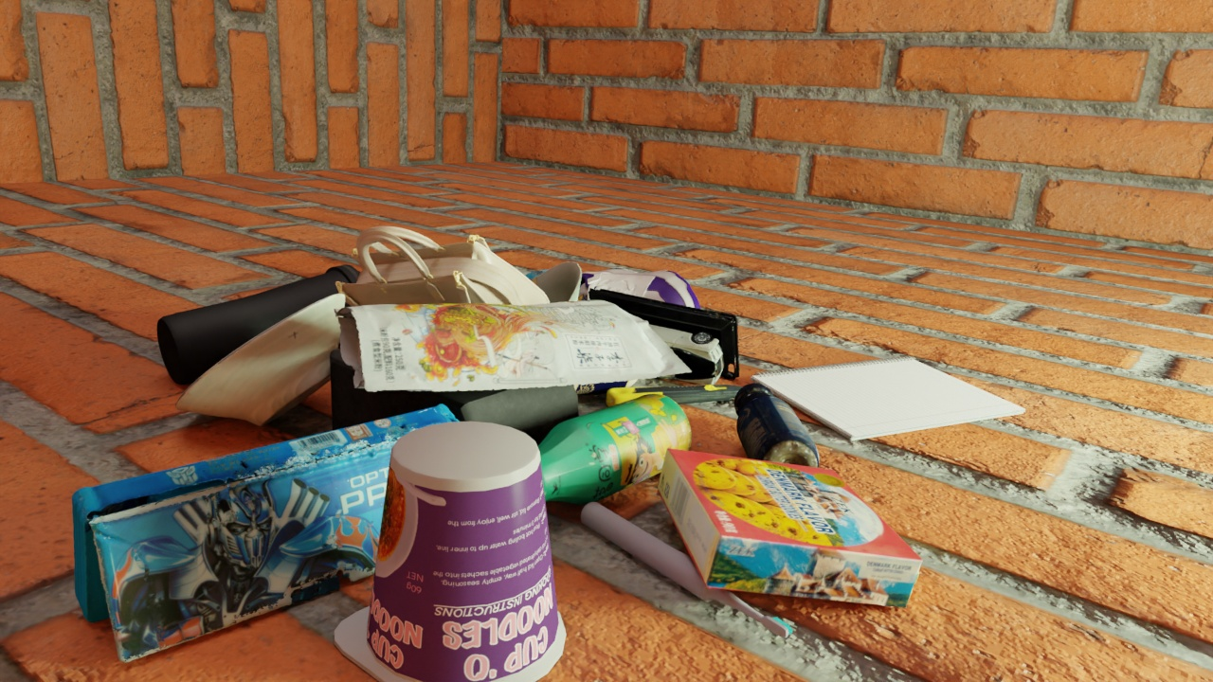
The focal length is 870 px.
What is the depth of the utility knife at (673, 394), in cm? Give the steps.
Opposite edges: (606, 397), (736, 393)
Real span across the view ~ 14.0 cm
Span in pixels = sqrt((736 - 606)**2 + (397 - 393)**2) = 130 px
Depth = focal length * real span / span in pixels = 870 * 14.0 / 130 = 93.7 cm
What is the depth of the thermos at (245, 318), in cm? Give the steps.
Opposite edges: (170, 376), (350, 265)
Real span across the view ~ 23.2 cm
Span in pixels = sqrt((350 - 170)**2 + (376 - 265)**2) = 211 px
Depth = focal length * real span / span in pixels = 870 * 23.2 / 211 = 95.7 cm
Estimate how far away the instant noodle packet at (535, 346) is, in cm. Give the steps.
Opposite edges: (339, 353), (670, 349)
Real span across the view ~ 27.4 cm
Span in pixels = sqrt((670 - 339)**2 + (353 - 349)**2) = 331 px
Depth = focal length * real span / span in pixels = 870 * 27.4 / 331 = 72.0 cm
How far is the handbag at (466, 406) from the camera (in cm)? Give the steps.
Opposite edges: (331, 389), (577, 406)
Real span across the view ~ 22.6 cm
Span in pixels = sqrt((577 - 331)**2 + (406 - 389)**2) = 247 px
Depth = focal length * real span / span in pixels = 870 * 22.6 / 247 = 79.6 cm
